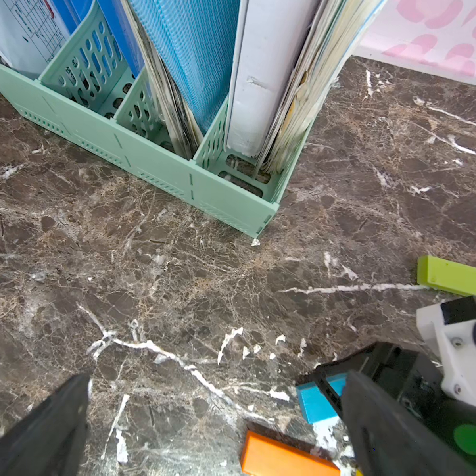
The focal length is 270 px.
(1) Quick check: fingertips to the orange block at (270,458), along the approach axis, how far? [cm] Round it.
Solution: Looks like 7 cm.
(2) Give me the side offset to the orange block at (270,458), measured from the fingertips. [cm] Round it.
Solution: I'd say 5 cm right.
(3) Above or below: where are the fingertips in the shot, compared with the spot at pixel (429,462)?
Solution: The fingertips appear above the spot at pixel (429,462) in the shot.
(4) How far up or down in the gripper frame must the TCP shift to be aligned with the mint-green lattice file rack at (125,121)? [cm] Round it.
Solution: It's 7 cm up in the gripper's frame.
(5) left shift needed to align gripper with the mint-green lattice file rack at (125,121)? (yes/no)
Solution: Yes
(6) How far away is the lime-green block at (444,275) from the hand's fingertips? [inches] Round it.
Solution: I estimate 13 in.
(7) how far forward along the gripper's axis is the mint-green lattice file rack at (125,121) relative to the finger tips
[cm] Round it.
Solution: Roughly 21 cm ahead of the tips.
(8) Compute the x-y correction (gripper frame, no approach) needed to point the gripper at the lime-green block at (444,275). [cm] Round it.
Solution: Move 25 cm right and 8 cm down.
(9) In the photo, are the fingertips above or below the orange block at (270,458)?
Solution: The fingertips appear above the orange block at (270,458) in the photo.
